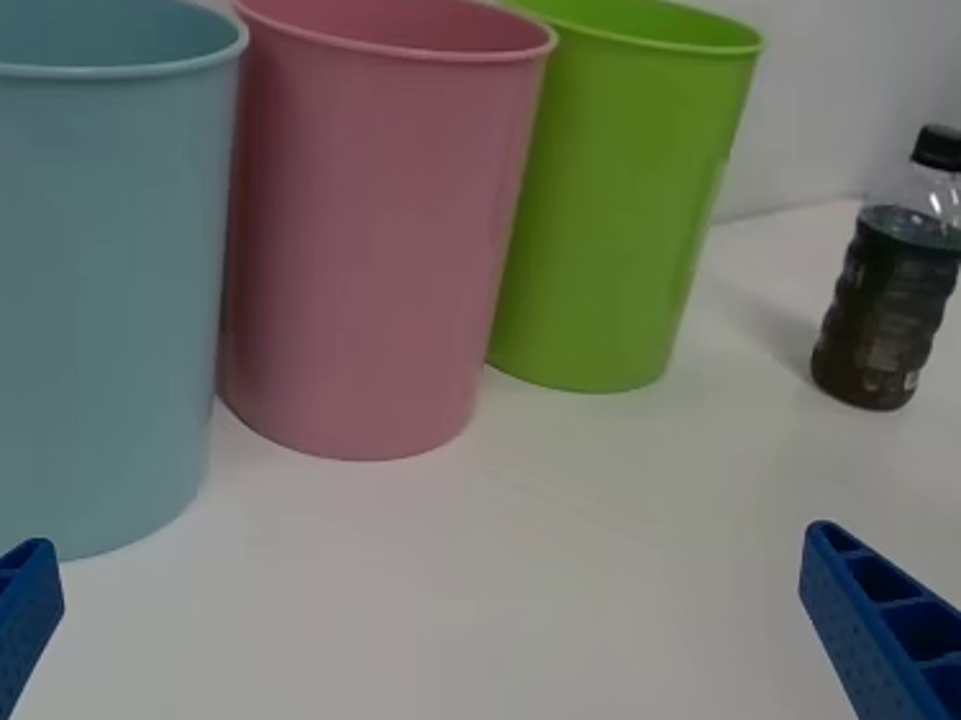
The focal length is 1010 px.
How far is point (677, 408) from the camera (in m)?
0.614
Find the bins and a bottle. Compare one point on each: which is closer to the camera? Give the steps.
Bins: pixel (372, 211), depth ≈ 45.8 cm
Bottle: pixel (890, 272), depth ≈ 60.9 cm
Depths: 45.8 < 60.9
Answer: bins
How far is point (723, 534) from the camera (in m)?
0.506
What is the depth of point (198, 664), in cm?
38.0
